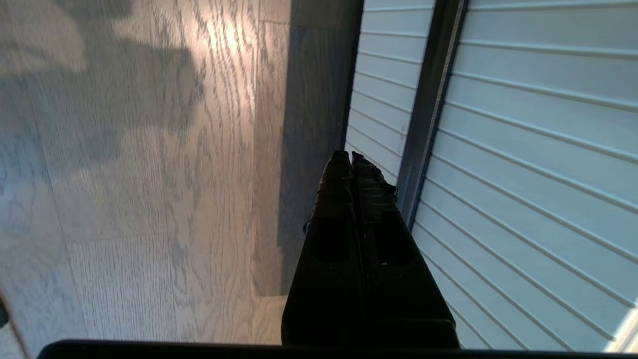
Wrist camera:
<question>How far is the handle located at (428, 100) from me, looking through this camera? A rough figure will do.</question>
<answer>approximately 25 centimeters</answer>
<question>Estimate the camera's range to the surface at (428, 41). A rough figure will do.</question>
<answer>approximately 24 centimeters</answer>
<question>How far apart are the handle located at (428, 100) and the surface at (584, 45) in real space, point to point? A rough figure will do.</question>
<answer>approximately 10 centimeters</answer>
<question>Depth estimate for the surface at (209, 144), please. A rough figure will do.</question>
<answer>approximately 47 centimeters</answer>
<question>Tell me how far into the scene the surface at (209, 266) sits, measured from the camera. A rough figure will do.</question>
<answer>approximately 55 centimeters</answer>
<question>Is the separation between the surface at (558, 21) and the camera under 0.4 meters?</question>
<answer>yep</answer>
